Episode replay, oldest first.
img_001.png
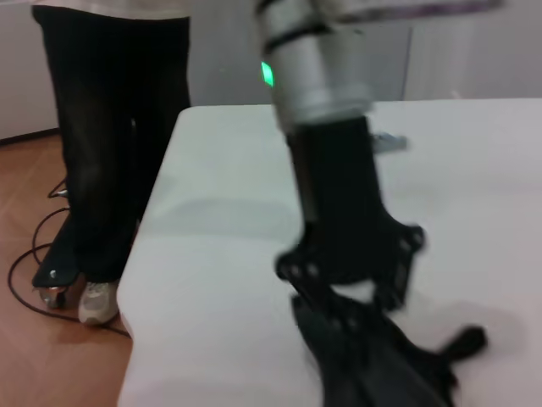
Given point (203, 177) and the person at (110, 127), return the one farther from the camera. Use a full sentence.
Of point (203, 177) and the person at (110, 127), the one with the larger depth is the person at (110, 127).
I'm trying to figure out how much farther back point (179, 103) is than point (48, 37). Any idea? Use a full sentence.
The depth gap between point (48, 37) and the farther point (179, 103) is 9.2 in.
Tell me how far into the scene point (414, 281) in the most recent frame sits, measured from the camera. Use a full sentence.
The image puts point (414, 281) in the most recent frame at a depth of 16.1 in.
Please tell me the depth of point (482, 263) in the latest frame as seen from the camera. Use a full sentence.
Seen from the camera, point (482, 263) in the latest frame lies at a depth of 16.8 in.
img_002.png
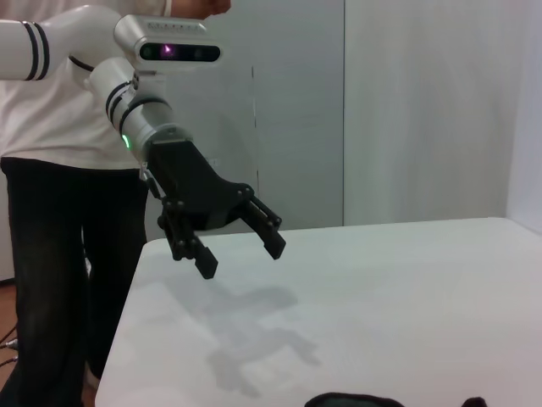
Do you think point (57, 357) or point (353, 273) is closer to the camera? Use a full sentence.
Measured from the camera, the closer of point (57, 357) and point (353, 273) is point (353, 273).
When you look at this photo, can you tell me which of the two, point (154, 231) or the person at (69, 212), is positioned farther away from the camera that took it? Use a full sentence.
Ranking point (154, 231) and the person at (69, 212) by depth, the farther comes out as point (154, 231).
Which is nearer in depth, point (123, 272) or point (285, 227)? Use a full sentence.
Of point (123, 272) and point (285, 227), the camera is closer to point (123, 272).
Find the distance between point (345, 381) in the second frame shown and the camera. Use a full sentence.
The distance from the camera to point (345, 381) in the second frame shown is 17.8 in.
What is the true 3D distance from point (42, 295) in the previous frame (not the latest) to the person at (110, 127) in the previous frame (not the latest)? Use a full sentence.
The actual distance between point (42, 295) in the previous frame (not the latest) and the person at (110, 127) in the previous frame (not the latest) is close to 19.3 in.
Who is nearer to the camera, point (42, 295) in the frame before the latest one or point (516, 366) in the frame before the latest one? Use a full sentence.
Comparing point (42, 295) in the frame before the latest one and point (516, 366) in the frame before the latest one, the smaller distance from the camera belongs to point (516, 366) in the frame before the latest one.
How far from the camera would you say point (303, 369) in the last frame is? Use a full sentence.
From where the picture was taken, point (303, 369) in the last frame is about 18.4 in away.
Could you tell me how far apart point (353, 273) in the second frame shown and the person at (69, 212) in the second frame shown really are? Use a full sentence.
The estimated distance from the person at (69, 212) in the second frame shown to point (353, 273) in the second frame shown is 32.7 in.
